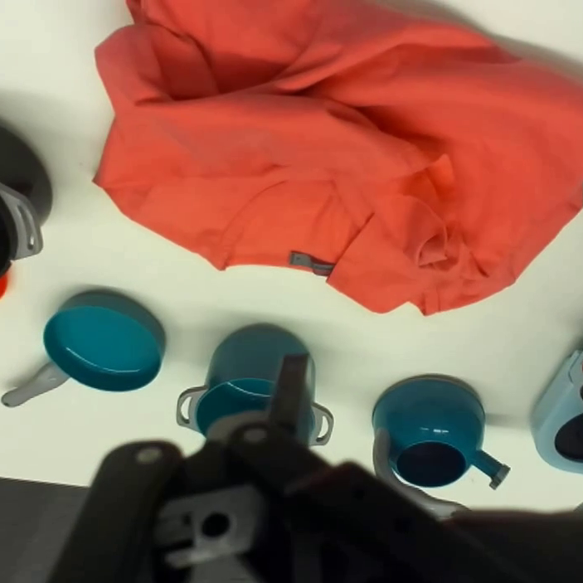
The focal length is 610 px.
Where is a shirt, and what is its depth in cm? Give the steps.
Location: (351, 140)
Edges: (103, 82), (577, 213)
Span in pixels = √((577 − 103)² + (213 − 82)²) = 492 px
Actual span ≈ 37.9 cm
Distance = focal length × actual span / span in pixels = 610 × 37.9 / 492 = 47.0 cm
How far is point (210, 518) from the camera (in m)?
0.11
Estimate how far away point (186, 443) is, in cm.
73.2
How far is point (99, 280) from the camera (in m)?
0.58
